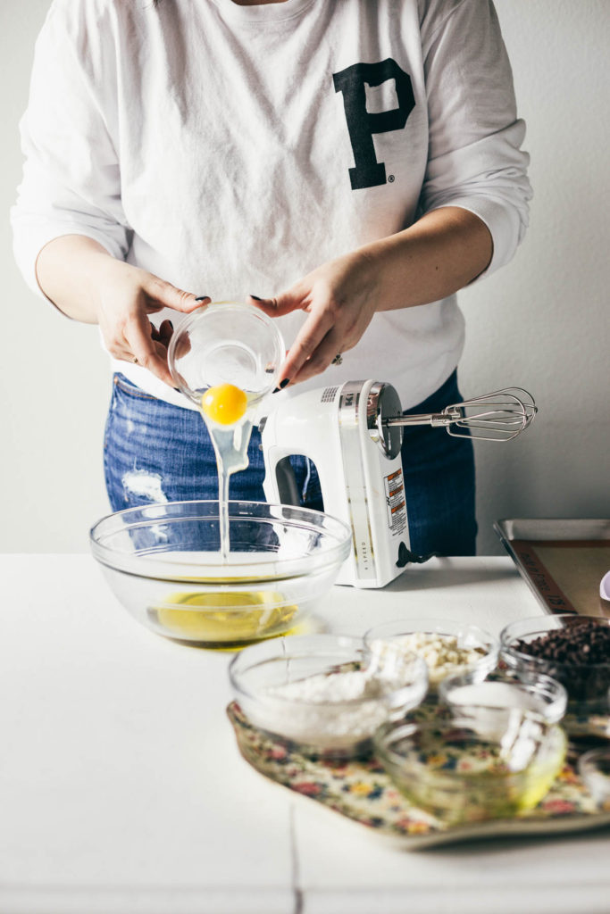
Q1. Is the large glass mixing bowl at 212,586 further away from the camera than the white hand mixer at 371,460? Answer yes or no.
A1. No

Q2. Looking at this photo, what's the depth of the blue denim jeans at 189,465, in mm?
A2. 1393 millimeters

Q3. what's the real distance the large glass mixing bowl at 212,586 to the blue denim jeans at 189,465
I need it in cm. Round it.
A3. 41 centimeters

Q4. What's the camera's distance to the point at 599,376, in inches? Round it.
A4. 70 inches

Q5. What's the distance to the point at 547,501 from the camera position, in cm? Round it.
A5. 183 centimeters

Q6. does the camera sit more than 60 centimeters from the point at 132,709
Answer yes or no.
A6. Yes

